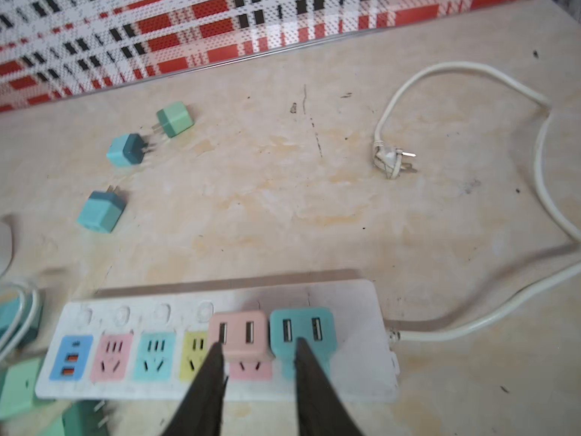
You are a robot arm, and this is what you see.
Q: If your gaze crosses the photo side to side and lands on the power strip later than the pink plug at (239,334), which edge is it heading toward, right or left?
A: right
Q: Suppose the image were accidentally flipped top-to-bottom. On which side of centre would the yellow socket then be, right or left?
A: left
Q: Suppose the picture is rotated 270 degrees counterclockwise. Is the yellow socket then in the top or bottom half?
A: top
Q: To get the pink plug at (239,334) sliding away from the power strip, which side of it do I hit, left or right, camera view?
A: right
